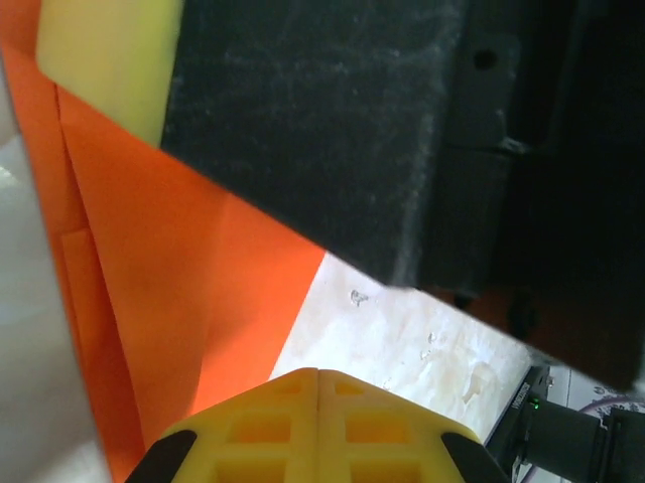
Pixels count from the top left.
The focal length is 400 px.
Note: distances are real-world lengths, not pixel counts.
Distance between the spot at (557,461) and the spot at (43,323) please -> 41.5 centimeters
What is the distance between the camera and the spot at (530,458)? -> 36.4 centimeters
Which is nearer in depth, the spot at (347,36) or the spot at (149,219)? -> the spot at (347,36)
